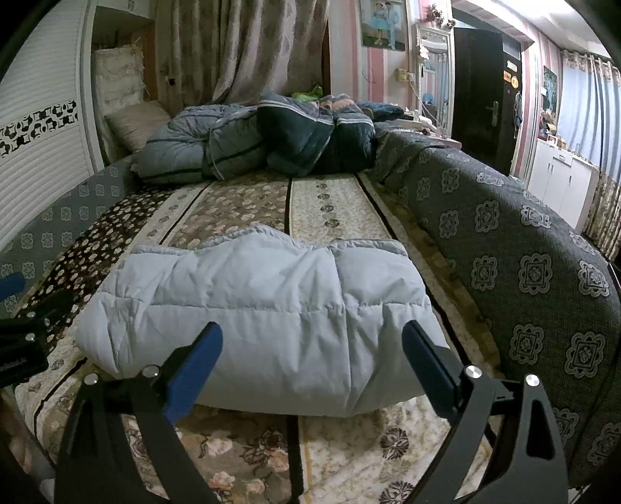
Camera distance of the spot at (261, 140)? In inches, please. ~42.6in.
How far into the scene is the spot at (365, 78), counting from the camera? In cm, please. ~165.1cm.
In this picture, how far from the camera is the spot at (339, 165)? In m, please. ~1.061m.
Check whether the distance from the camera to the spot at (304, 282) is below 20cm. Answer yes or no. No.
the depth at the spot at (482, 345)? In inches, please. ~13.1in.
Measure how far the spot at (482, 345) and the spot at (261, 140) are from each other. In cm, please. ~119.0cm.
